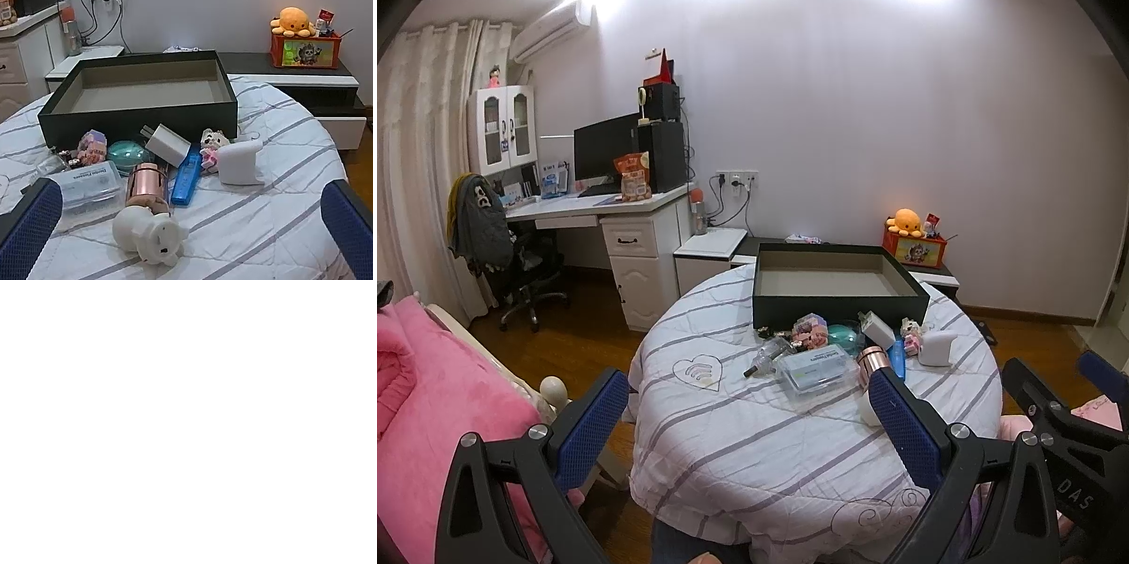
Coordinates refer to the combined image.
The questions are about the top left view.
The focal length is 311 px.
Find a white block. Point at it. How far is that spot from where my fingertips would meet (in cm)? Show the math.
Where the fingertips would meet: at (191, 180), depth ≈ 12.9 cm
White block: at (237, 161), depth ≈ 34.7 cm
Ahead = object depth − fingertip depth = 34.7 − 12.9 = 21.8 cm
Right of the fingertips ≈ 5.4 cm
Down from the fingertips ≈ 4.0 cm
Distance = √(ahead² + right² + down²) = √(21.8² + 5.4² + 4.0²) = 22.8 cm
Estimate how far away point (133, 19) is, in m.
1.621
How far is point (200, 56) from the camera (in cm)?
61.4
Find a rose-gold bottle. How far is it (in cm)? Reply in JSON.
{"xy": [147, 185], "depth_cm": 31.4}
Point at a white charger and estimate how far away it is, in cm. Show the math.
Pixel: (168, 143)
Edge pixels: (143, 129), (185, 156)
Apparent size = √((185 − 143)² + (156 − 129)²) = 50 px
True size ≈ 6.5 cm
Distance = focal length × true size / apparent size = 311 × 6.5 / 50 = 40.4 cm
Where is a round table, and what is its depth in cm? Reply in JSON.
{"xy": [244, 278], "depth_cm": 23.9}
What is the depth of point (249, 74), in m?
1.369
